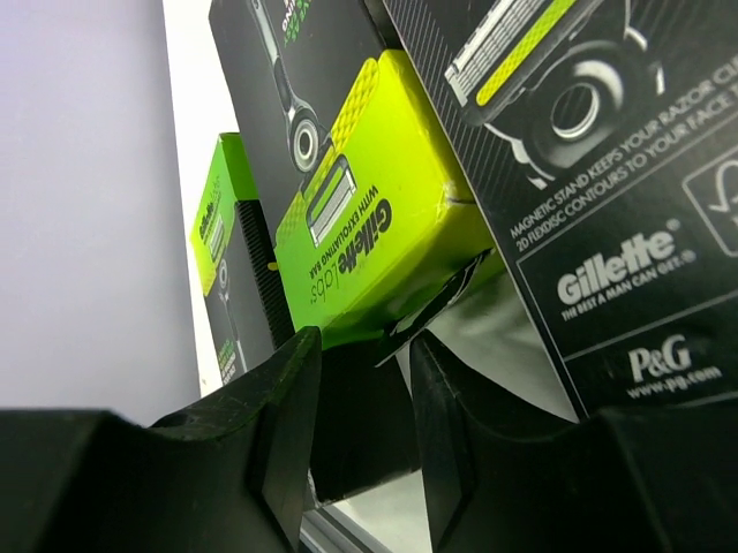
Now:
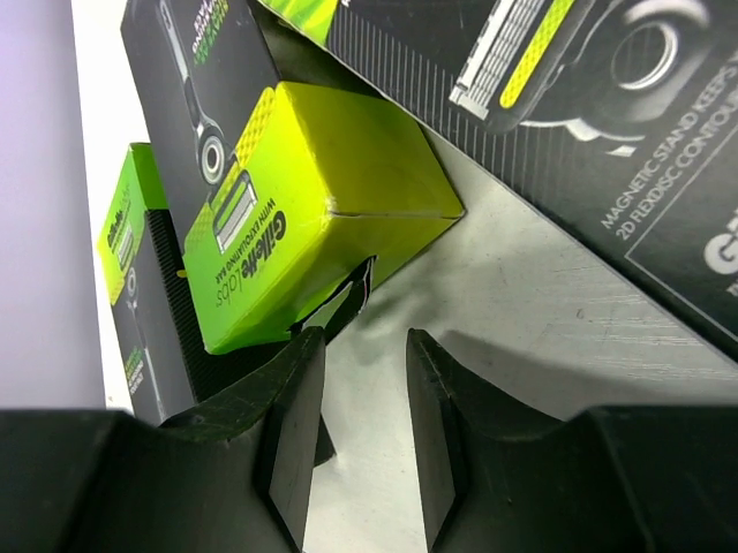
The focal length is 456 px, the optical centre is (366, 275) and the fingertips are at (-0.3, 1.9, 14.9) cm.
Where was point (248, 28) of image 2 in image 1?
out of view
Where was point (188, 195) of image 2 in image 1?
[279, 184]
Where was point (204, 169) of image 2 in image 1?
[296, 156]
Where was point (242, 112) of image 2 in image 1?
[339, 90]
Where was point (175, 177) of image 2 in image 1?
[266, 167]
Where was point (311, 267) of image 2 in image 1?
[421, 263]
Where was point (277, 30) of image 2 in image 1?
out of view
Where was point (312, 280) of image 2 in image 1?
[419, 276]
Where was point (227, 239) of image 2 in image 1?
[322, 230]
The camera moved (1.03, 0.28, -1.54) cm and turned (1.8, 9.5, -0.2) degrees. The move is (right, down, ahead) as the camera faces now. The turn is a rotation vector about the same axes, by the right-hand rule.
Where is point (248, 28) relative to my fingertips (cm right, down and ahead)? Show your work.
Same point in image 1: out of view, so can't triangulate
Depth ≈ 13.6 cm
Right of the camera ≈ -3.6 cm
Down from the camera ≈ -7.5 cm
Offset = (right, down, depth) - fingertips = (-3.6, -7.5, 13.6) - (-0.3, 1.9, 14.9) = (-3.3, -9.4, -1.3) cm
If I closed now, would that point be between the fingertips? no
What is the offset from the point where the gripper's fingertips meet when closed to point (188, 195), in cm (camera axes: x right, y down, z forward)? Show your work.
Same point in image 1: (279, 184)
Lens distortion: small, but the parallax is too slight for a reliable depth
Depth ≈ 18.2 cm
Right of the camera = (x - centre x) * depth / focal length = (188 - 366) * 18.2 / 456 = -7.1 cm
Down from the camera = (y - centre y) * depth / focal length = (195 - 275) * 18.2 / 456 = -3.2 cm
Offset = (right, down, depth) - fingertips = (-7.1, -3.2, 18.2) - (-0.3, 1.9, 14.9) = (-6.8, -5.1, 3.3) cm
If I closed now, would that point be between the fingertips? no
